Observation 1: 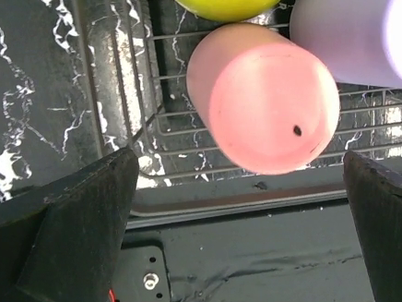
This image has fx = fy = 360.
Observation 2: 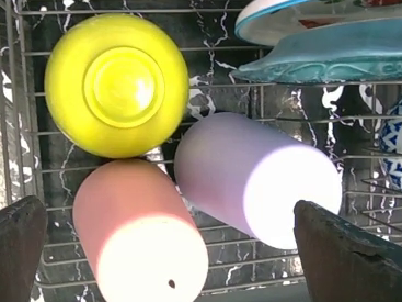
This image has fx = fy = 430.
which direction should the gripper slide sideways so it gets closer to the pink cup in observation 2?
Left

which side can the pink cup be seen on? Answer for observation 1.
Right

